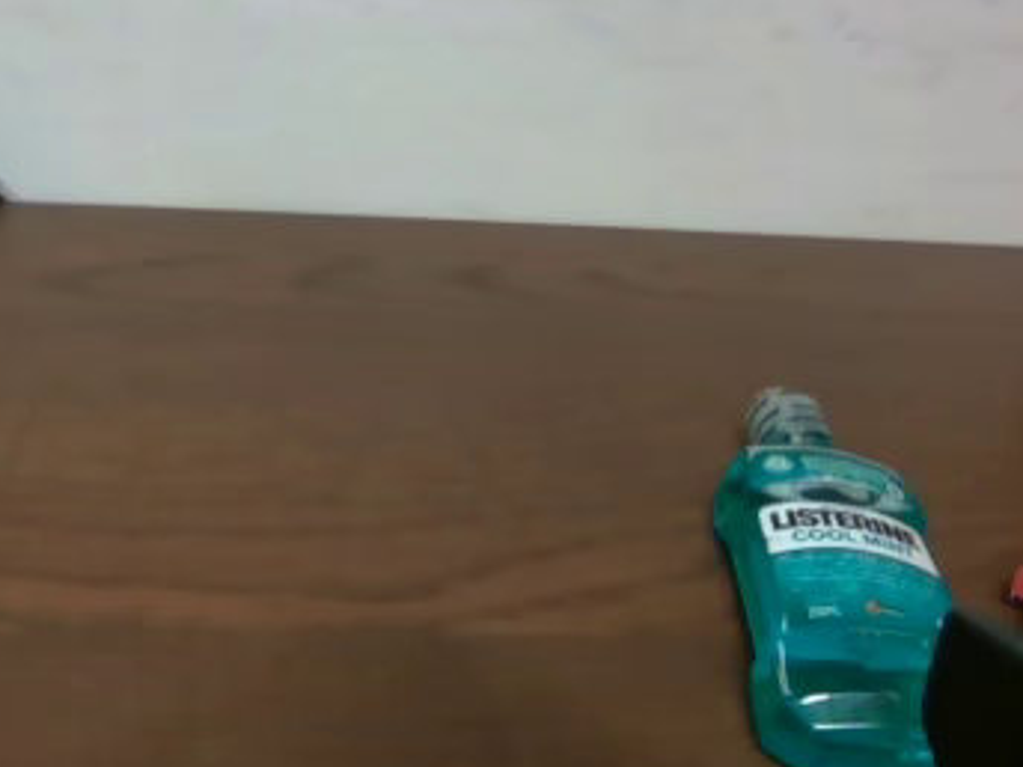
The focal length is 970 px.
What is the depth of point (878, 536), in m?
0.329
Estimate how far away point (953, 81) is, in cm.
60.6
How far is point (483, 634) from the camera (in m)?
0.324
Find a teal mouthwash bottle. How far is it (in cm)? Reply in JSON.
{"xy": [816, 509], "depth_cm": 33.7}
